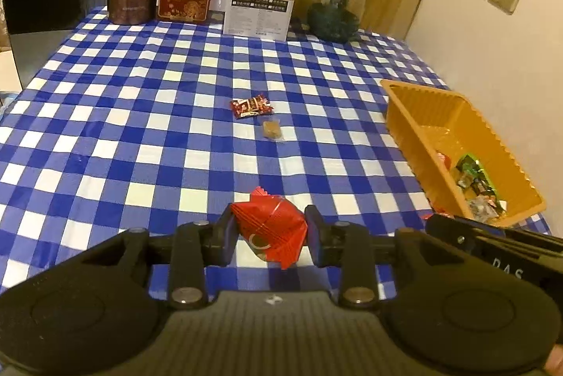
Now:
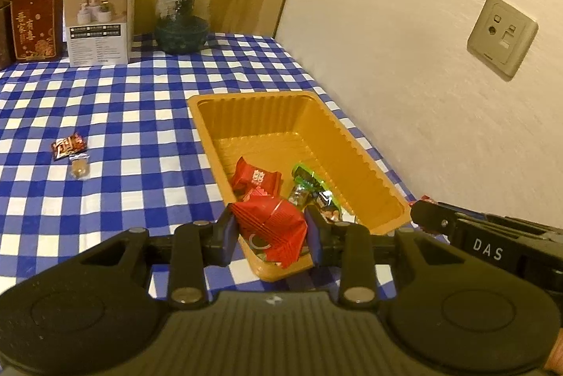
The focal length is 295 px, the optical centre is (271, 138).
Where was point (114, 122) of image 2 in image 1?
[294, 92]
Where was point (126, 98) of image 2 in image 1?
[297, 73]
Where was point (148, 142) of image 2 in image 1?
[333, 116]
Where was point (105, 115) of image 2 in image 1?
[281, 84]
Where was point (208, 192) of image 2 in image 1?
[398, 168]
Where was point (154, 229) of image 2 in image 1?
[361, 195]
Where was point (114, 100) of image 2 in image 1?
[285, 71]
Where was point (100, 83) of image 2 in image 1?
[264, 53]
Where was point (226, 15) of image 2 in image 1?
[367, 13]
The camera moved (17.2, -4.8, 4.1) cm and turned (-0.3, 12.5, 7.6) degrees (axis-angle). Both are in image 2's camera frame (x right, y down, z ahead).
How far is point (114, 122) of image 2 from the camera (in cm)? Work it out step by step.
In image 1: (294, 92)
Lens distortion: too large to triangulate
Estimated depth ≈ 41.7 cm
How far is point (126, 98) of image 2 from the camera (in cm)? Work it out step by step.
In image 1: (297, 73)
Lens distortion: too large to triangulate
Estimated depth ≈ 46.5 cm
